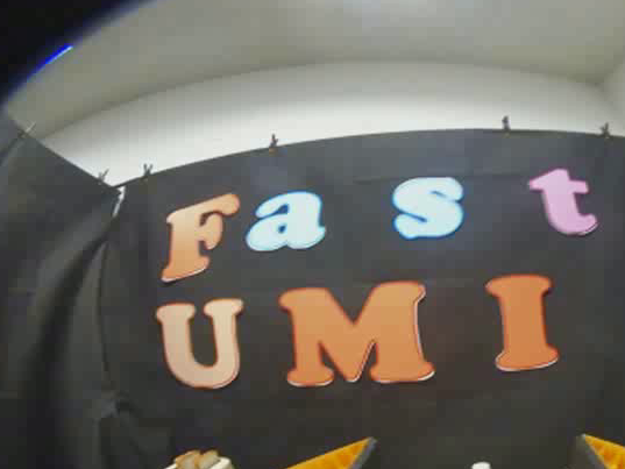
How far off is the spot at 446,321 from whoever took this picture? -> 29.4 inches
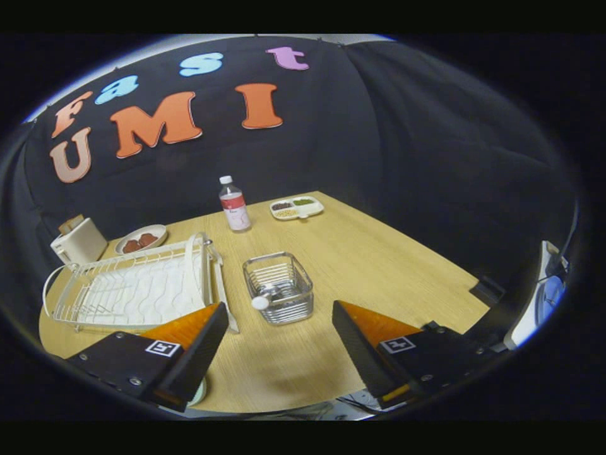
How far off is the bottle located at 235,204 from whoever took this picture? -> 19.4 inches
